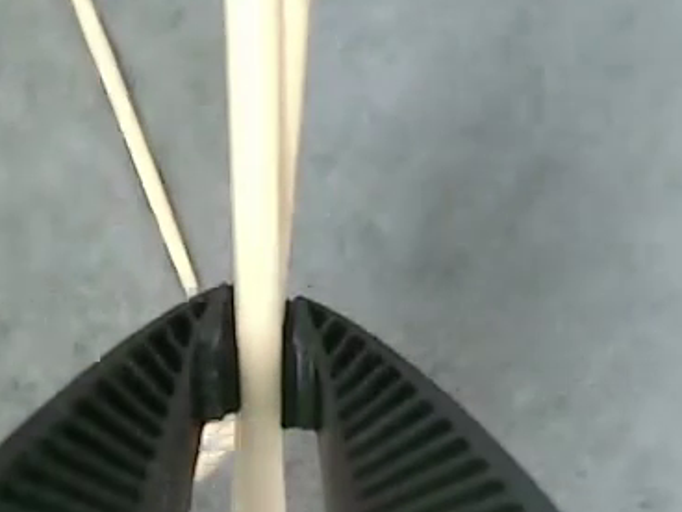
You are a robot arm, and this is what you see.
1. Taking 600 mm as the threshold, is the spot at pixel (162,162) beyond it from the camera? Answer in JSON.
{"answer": false}
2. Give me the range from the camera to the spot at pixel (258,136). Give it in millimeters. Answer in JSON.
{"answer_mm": 112}
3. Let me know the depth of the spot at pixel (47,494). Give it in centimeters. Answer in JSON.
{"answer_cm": 8.9}
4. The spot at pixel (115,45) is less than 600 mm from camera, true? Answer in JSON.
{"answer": true}
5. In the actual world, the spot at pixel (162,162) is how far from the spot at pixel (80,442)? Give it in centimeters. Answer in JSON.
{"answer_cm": 19.3}
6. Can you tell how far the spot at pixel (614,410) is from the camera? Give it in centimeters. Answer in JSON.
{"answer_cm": 36.9}
